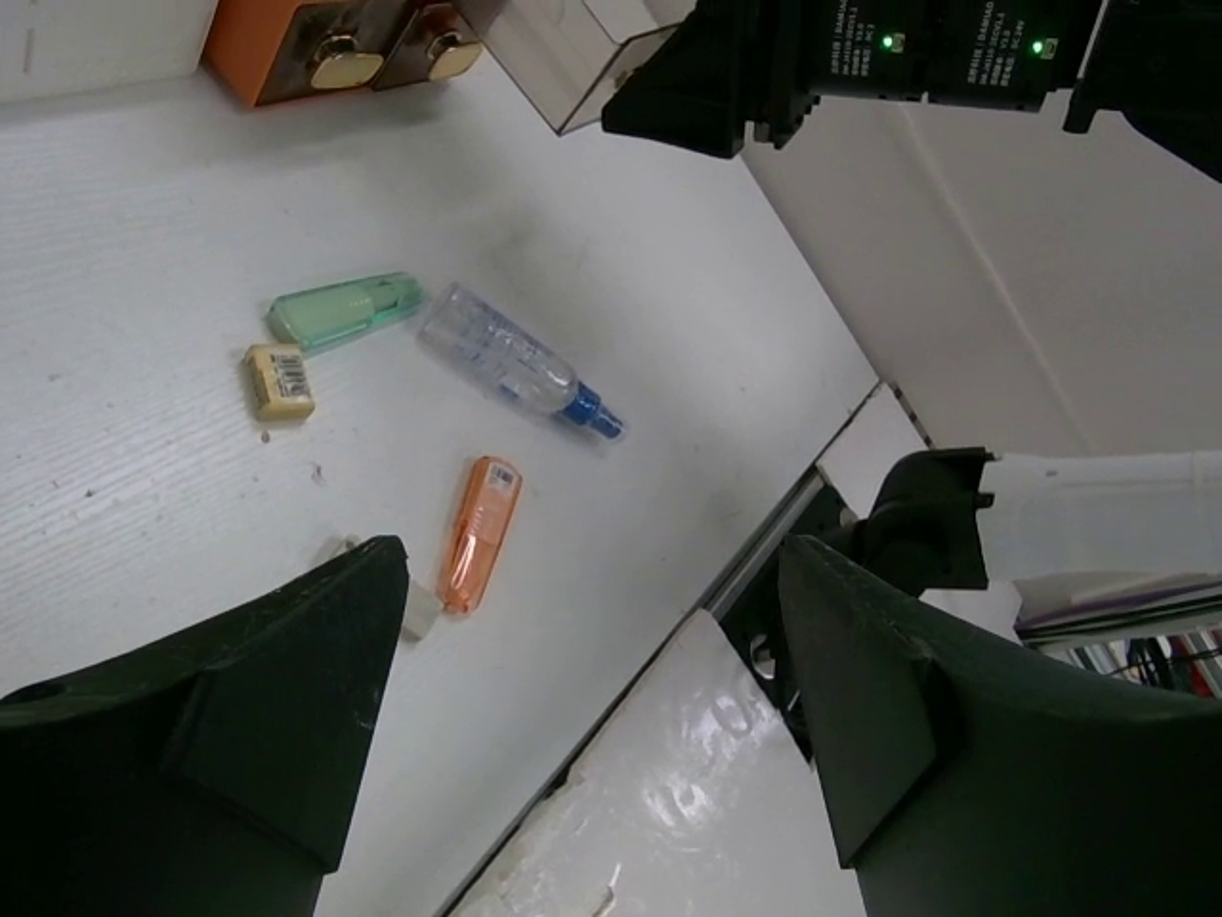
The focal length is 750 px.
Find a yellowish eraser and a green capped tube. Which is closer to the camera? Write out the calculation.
Yellowish eraser: pixel (279, 379), depth ≈ 32.9 cm
Green capped tube: pixel (346, 312), depth ≈ 36.5 cm
Comparison: 32.9 < 36.5
Answer: yellowish eraser
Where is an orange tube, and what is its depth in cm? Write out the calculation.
Pixel: (480, 533)
Edge pixels: (455, 613), (501, 459)
Size in the image = √((501 − 455)² + (613 − 459)²) = 161 px
True size ≈ 8.4 cm
Distance from the camera = focal length × true size / size in the image = 750 × 8.4 / 161 = 39.1 cm
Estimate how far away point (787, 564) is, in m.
0.142
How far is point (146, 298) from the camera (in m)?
0.317
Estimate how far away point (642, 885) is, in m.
0.372
